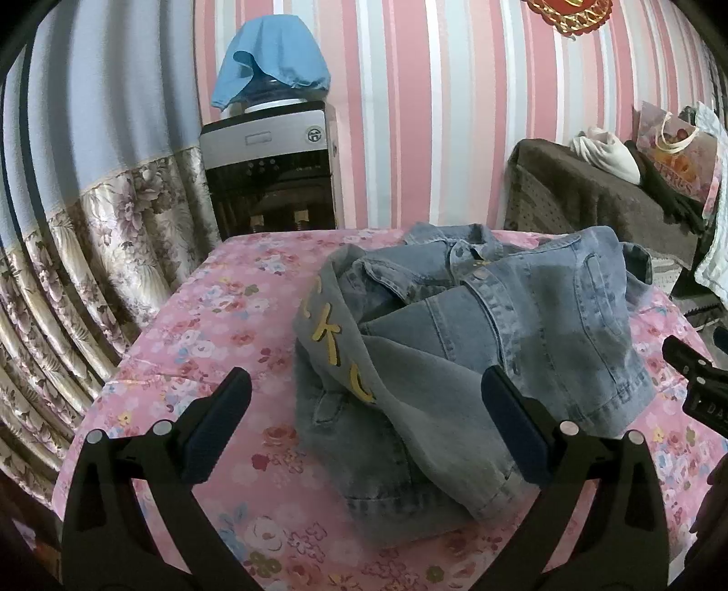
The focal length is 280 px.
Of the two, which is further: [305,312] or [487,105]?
[487,105]

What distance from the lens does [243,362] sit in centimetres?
31.3

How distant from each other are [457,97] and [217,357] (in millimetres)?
1029

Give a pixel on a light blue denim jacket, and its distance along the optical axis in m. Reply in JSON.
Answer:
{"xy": [478, 337], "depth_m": 0.250}

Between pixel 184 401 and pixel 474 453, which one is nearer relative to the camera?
pixel 474 453

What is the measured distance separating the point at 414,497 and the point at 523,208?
1033 mm

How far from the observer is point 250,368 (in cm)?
30.6

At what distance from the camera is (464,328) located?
0.258 metres

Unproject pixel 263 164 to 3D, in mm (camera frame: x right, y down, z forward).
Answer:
(-256, -330, 633)

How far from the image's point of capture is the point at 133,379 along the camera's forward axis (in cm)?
28.1

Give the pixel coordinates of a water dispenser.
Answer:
(273,177)

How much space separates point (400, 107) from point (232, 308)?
0.844 metres

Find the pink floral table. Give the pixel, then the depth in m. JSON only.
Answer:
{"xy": [219, 318], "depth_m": 0.381}

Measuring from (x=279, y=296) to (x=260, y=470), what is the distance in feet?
0.881

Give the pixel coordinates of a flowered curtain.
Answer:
(91, 255)

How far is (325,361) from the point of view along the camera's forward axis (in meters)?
0.242

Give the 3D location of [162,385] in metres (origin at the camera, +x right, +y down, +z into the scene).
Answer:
(-0.256, 0.116, 0.277)

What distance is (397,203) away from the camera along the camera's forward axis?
3.369 ft

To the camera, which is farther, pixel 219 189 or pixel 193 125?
pixel 193 125

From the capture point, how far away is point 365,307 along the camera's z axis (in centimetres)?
33.5

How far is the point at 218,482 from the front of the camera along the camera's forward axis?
0.628 ft
